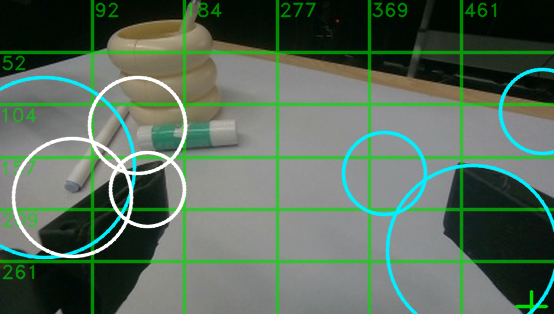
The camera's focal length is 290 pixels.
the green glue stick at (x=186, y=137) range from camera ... 27.7 cm
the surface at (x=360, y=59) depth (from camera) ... 189.4 cm
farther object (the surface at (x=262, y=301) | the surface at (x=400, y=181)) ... the surface at (x=400, y=181)
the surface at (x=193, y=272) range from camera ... 18.3 cm
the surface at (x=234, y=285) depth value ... 17.6 cm
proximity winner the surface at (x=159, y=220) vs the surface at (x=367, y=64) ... the surface at (x=159, y=220)
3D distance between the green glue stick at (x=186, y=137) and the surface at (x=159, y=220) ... 20.7 cm
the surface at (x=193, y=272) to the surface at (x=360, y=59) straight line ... 195.5 cm
